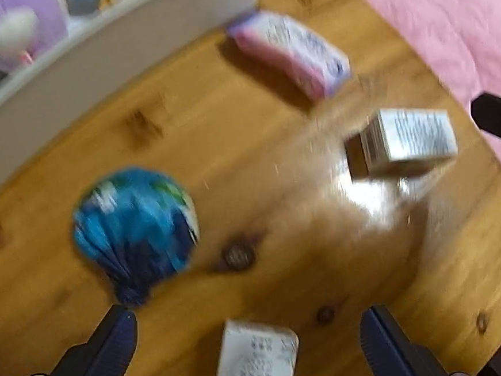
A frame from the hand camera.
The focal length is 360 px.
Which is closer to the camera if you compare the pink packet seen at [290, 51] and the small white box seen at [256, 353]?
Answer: The small white box
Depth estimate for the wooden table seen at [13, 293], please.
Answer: 8.3 inches
